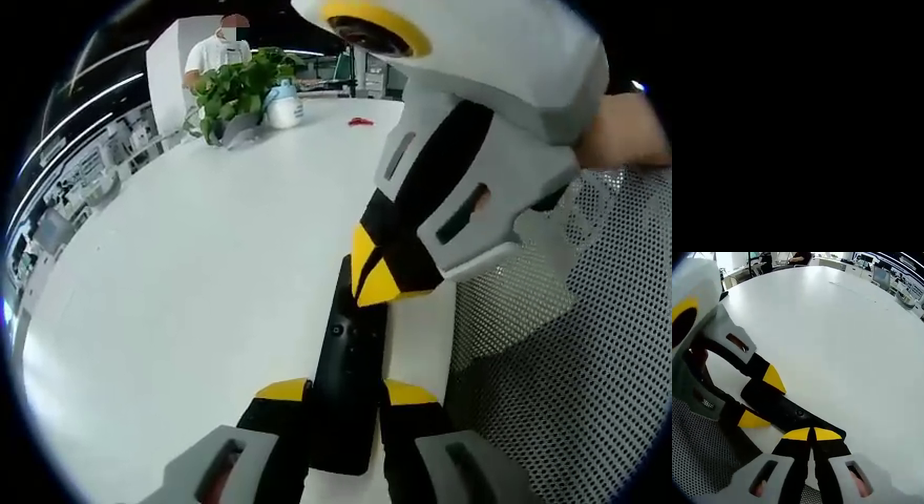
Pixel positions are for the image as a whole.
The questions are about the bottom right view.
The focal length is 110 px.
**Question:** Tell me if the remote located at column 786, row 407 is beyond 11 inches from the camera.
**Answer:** no

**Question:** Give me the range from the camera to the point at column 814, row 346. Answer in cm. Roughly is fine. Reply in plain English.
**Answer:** Relative to the camera, the point at column 814, row 346 sits at a depth of 21 centimetres.

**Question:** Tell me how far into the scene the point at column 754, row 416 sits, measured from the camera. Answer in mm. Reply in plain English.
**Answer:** From where the picture was taken, the point at column 754, row 416 is about 133 millimetres away.

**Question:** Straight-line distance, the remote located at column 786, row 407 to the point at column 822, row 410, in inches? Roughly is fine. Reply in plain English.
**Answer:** The estimated distance from the point at column 822, row 410 to the remote located at column 786, row 407 is 2 inches.

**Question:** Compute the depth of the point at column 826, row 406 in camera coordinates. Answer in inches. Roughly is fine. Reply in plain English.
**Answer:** In camera coordinates, the point at column 826, row 406 has a depth of 7 inches.

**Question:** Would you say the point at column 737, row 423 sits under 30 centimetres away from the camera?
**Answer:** yes

